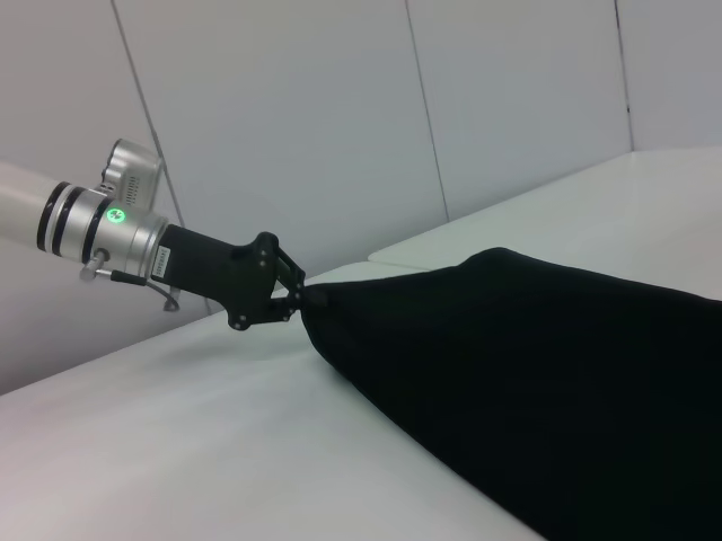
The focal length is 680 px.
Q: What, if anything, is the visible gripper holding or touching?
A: The corner of a dark cloth
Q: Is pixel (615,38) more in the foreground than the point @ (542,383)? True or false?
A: False
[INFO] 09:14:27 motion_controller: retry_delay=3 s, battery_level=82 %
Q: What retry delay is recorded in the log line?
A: 3 s
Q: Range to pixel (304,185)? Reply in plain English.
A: The photo places pixel (304,185) at a depth of 942 mm.
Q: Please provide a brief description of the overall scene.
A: A robotic arm with a silver wrist and a black gripper extends from the left over a white surface. A large piece of black fabric lies across the right side of the view, with one corner at the gripper. Pale panels with thin vertical seams form the background.
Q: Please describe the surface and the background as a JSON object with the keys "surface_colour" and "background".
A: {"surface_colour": "white", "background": "pale panels with thin vertical seams"}
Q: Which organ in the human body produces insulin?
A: The pancreas
